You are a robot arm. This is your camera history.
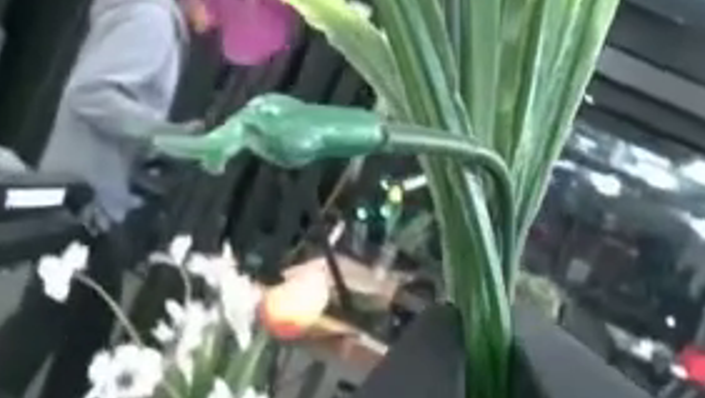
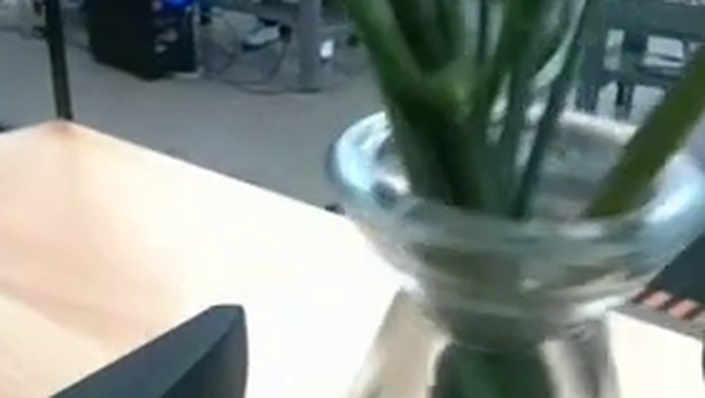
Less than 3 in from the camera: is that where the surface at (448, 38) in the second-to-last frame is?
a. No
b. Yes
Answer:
a
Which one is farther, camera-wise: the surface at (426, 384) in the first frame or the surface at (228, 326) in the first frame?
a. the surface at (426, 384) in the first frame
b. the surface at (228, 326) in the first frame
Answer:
b
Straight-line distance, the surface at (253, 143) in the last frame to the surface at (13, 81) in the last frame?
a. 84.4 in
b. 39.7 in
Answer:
b
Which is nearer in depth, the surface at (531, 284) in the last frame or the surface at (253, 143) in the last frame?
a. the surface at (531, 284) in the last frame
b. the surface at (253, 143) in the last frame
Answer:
a
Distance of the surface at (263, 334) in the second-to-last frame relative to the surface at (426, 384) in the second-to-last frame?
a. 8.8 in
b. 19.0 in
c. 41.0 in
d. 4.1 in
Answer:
b
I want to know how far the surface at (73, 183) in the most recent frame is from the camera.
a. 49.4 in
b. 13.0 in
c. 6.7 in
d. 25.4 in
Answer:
b
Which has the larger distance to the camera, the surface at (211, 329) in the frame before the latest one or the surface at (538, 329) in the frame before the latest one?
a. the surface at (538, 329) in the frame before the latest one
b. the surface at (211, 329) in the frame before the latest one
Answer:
b
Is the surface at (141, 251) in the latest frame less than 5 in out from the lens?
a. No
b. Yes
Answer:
a
